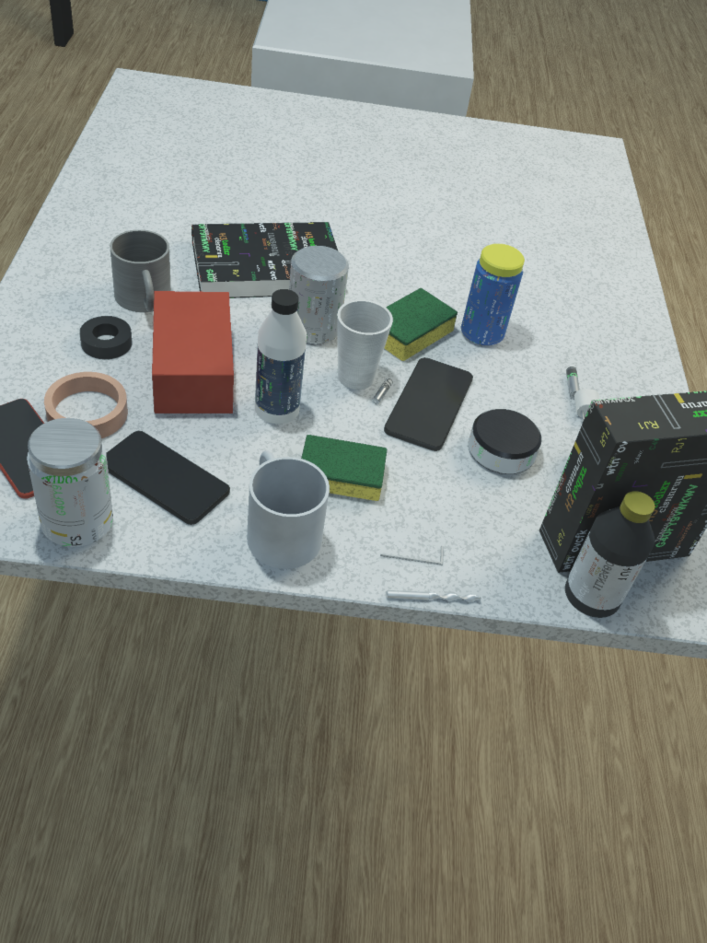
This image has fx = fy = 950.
Q: Is point x=116, y=204 nearer to the camera than the can at x=504, y=441, or the other way round?
A: The can at x=504, y=441 is closer to the camera.
Q: Give me the range from the camera to point x=318, y=271.
A: 118.8 centimeters.
Q: What distance is the bottle at x=611, y=557 from the camera at?
A: About 93.9 centimeters from the camera.
Q: From this vantage point, how far off is point x=672, y=704?
A: Roughly 186.2 centimeters.
Q: how far away is the can at x=504, y=441 from the bottle at x=611, y=557
A: I'd say 23.5 centimeters.
